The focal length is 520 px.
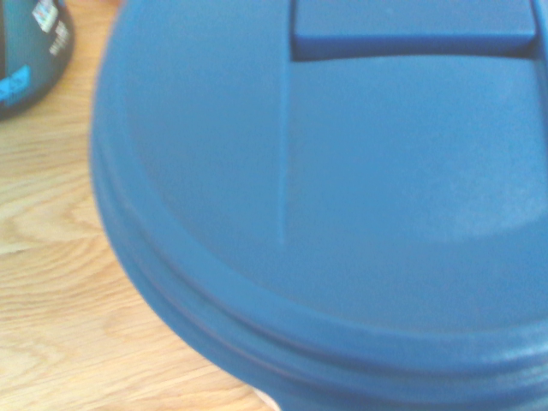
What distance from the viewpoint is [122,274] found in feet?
1.02

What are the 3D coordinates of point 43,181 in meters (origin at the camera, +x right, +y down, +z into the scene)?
(-0.150, -0.013, 0.339)

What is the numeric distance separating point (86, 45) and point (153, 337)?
0.23 m

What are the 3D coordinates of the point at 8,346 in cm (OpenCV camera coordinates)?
(-14.9, 8.2, 29.3)

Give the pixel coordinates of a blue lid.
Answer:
(342,171)

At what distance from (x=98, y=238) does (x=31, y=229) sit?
0.04 metres

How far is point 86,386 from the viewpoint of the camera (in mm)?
284

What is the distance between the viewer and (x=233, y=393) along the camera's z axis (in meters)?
0.28

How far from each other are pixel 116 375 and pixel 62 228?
3.88 inches

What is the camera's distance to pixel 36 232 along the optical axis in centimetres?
32.4

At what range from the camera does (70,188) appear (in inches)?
13.26

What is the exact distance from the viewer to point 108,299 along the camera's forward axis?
1.003ft

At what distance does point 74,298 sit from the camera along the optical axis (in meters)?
0.31

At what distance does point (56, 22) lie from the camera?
1.123 ft

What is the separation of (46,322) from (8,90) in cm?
14.9
